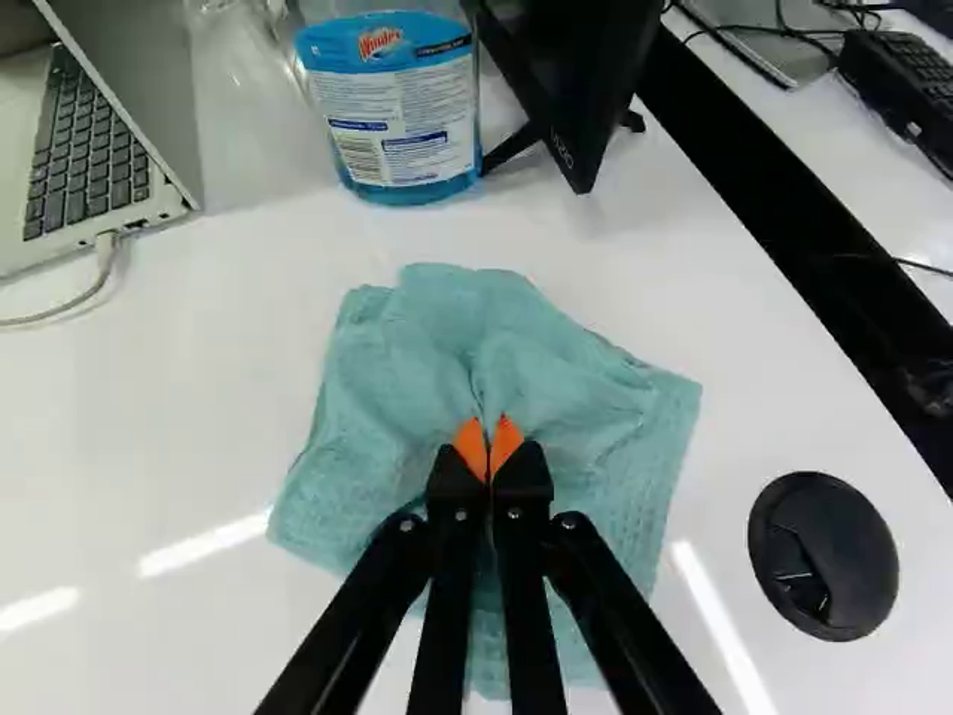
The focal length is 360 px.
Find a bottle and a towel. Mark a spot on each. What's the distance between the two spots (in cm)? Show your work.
Bottle: at (395, 128), depth ≈ 22.1 cm
Towel: at (417, 349), depth ≈ 21.1 cm
Difference in the image plane ≈ 13.9 cm
Depth difference = 22.1 − 21.1 = 1.0 cm
Straight-line distance = √(difference in the image plane² + depth difference²) = √(13.9² + 1.0²) = 13.9 cm
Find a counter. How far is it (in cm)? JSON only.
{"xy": [164, 402], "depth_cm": 22.5}
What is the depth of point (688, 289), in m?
0.26
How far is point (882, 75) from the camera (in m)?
0.30
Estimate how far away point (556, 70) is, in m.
0.21
